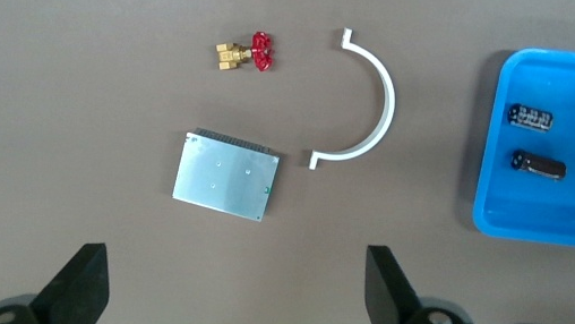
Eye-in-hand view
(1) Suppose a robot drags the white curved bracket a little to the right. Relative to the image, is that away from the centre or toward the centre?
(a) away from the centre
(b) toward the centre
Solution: a
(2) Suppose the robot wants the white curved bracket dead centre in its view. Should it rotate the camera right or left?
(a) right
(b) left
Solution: a
